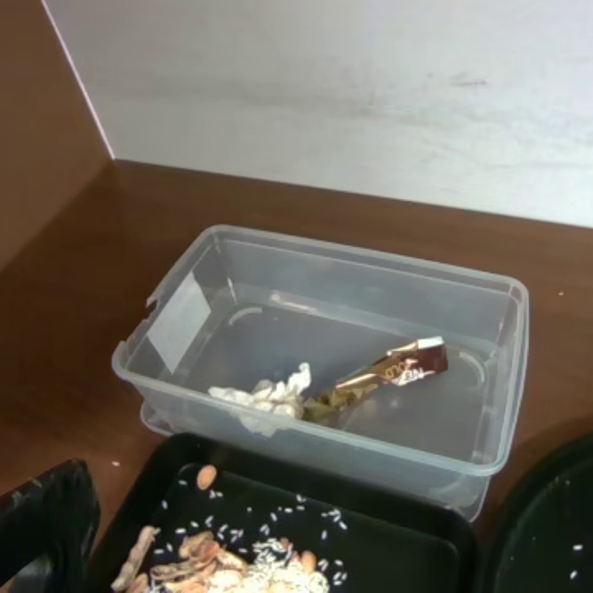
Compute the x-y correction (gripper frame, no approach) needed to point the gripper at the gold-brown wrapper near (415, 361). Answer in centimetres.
5 cm to the right, 20 cm down
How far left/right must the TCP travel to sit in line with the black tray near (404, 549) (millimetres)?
35 mm to the right
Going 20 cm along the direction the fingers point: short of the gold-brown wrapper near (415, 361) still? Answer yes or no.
yes
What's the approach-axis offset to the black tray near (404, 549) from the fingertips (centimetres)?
approximately 22 cm
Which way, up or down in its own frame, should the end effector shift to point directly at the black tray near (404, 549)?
down
